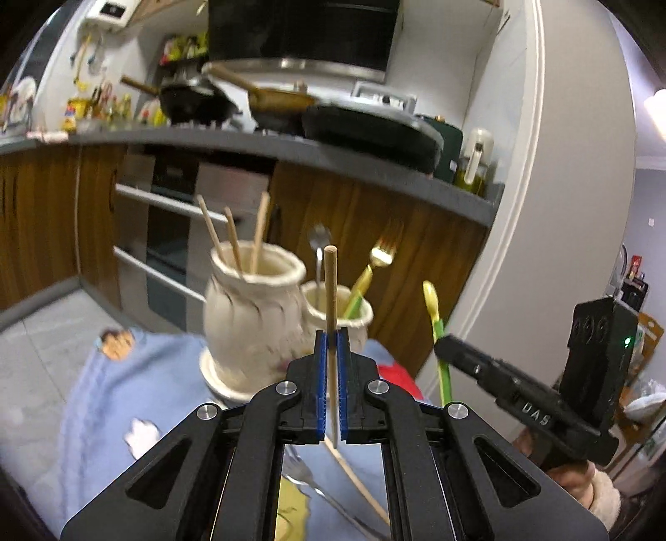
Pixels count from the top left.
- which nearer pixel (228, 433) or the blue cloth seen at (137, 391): pixel (228, 433)
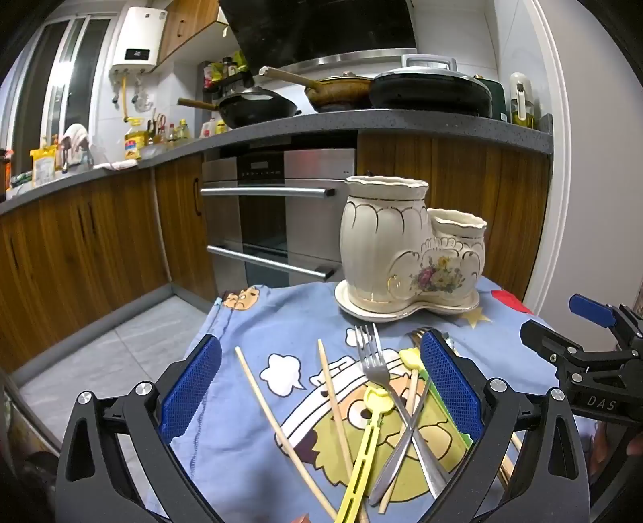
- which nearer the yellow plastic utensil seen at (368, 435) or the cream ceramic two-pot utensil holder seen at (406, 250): yellow plastic utensil
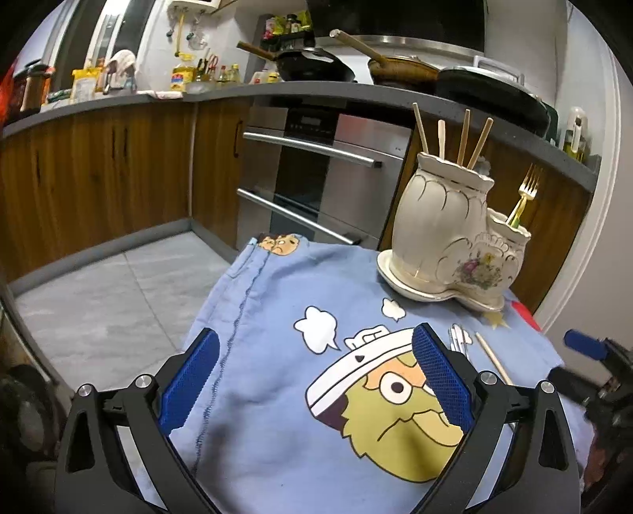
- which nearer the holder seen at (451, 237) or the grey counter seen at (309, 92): holder
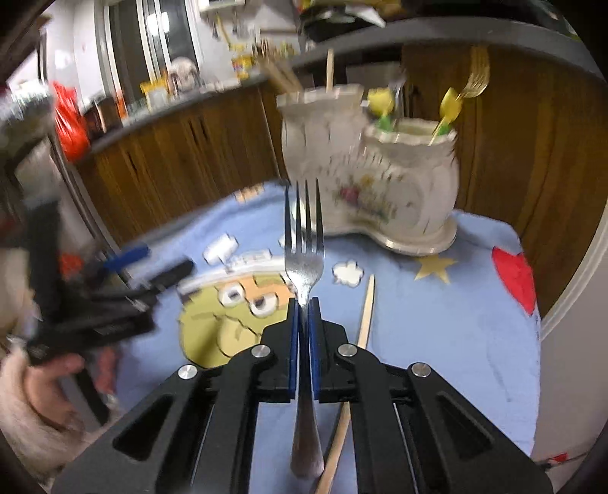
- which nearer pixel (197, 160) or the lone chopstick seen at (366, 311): lone chopstick seen at (366, 311)
